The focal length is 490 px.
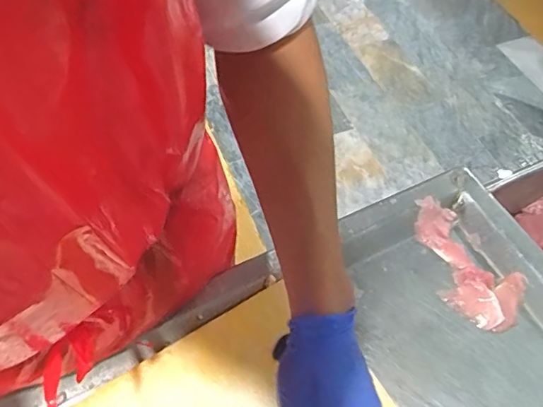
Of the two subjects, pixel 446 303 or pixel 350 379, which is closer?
pixel 350 379

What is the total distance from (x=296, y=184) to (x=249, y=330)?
0.204 m

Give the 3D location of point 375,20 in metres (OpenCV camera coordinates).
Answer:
(0.501, -0.887, 2.361)

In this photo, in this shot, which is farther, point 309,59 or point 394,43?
point 394,43

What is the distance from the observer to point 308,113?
0.345 meters

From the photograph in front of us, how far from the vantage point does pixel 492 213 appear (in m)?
0.581

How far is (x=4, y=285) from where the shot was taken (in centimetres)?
21.4

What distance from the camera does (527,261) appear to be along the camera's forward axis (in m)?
0.549

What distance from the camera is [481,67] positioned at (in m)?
2.222

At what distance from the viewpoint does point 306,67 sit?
34.7 centimetres

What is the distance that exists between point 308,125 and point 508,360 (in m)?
0.351

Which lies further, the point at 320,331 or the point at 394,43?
the point at 394,43

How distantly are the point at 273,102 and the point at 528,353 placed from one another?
0.393 m

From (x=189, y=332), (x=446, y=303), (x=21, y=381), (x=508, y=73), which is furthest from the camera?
(x=508, y=73)

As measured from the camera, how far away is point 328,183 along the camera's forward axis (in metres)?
0.365

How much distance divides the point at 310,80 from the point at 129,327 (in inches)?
9.99

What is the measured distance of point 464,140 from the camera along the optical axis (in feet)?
6.157

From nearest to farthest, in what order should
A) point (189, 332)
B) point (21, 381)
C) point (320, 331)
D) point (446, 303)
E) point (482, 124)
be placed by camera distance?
point (320, 331)
point (21, 381)
point (189, 332)
point (446, 303)
point (482, 124)

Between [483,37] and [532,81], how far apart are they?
0.995ft

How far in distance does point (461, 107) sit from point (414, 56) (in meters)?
0.323

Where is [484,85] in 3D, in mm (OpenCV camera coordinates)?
(908, -504, 2081)

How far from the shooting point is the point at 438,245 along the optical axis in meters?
0.571

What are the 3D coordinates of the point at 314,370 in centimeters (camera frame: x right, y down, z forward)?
(3.0, 11.6, 33.9)
